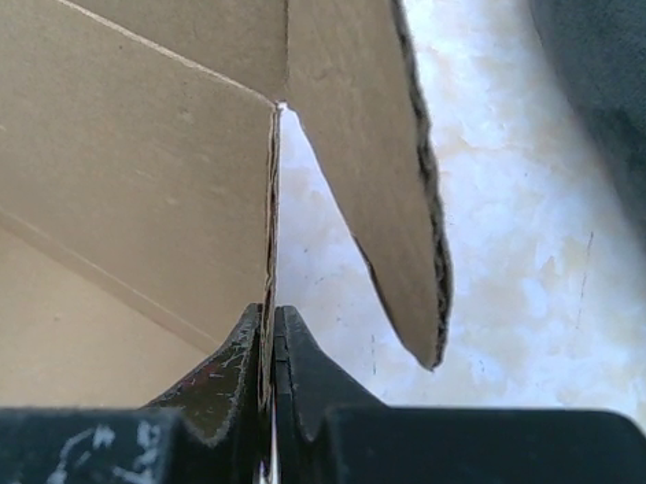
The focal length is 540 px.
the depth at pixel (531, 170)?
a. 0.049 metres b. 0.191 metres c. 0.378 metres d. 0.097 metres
c. 0.378 metres

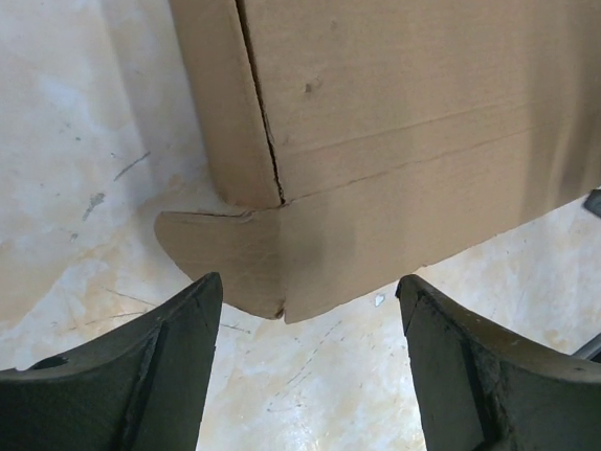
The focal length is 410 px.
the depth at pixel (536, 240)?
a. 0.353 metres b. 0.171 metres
a. 0.353 metres

